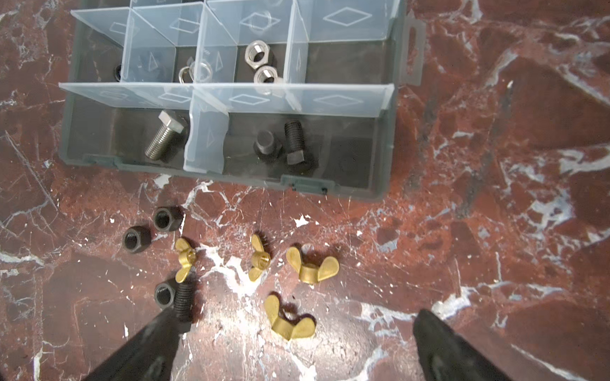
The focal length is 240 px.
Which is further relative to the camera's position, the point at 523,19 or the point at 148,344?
the point at 523,19

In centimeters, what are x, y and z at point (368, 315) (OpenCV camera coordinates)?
(5.3, 9.9, 20.7)

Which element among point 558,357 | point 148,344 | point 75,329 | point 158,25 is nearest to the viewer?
point 148,344

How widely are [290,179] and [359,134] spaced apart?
0.078 m

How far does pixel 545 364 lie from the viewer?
18.4 cm

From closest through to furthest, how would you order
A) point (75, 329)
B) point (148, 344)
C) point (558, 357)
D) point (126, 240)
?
point (148, 344) < point (558, 357) < point (126, 240) < point (75, 329)

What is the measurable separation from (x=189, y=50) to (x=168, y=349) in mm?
260

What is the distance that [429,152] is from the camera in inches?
7.95

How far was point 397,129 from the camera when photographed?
20.7 cm

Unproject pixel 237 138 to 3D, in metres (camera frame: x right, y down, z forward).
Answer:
(-0.067, -0.048, 0.231)

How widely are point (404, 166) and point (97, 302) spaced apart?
352mm

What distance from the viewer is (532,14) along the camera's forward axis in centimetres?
19.1

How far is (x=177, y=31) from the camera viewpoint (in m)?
0.219

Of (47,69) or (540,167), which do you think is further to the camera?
(47,69)

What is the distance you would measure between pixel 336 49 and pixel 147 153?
0.209 m

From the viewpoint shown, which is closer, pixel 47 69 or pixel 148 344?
pixel 148 344

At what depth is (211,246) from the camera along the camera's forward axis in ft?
0.774

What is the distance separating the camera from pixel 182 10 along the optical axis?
190 millimetres

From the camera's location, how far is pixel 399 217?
0.672 ft

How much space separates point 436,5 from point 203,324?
0.346 m

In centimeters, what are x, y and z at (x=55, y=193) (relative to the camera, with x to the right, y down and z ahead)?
(-30.7, 0.4, 27.7)

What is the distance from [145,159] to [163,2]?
149 mm

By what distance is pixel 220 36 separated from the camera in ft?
0.665
